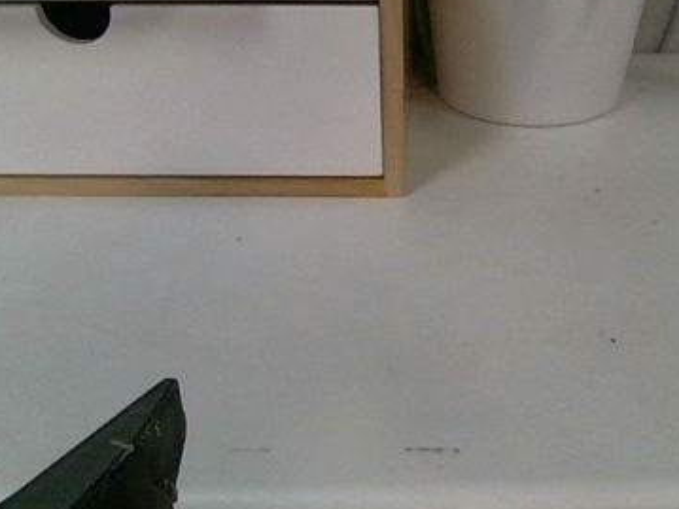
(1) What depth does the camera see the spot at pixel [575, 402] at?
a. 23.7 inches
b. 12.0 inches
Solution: b. 12.0 inches
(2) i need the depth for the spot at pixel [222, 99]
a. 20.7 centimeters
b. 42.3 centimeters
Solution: b. 42.3 centimeters
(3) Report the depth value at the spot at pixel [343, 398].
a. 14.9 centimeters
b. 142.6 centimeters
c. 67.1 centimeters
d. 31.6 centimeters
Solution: d. 31.6 centimeters
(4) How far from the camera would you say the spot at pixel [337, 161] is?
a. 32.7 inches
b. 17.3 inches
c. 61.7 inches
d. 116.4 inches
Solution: b. 17.3 inches
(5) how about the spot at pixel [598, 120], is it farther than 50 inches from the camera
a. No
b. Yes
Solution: a. No
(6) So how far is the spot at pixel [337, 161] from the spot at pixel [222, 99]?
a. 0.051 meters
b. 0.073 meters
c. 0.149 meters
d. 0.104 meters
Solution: b. 0.073 meters
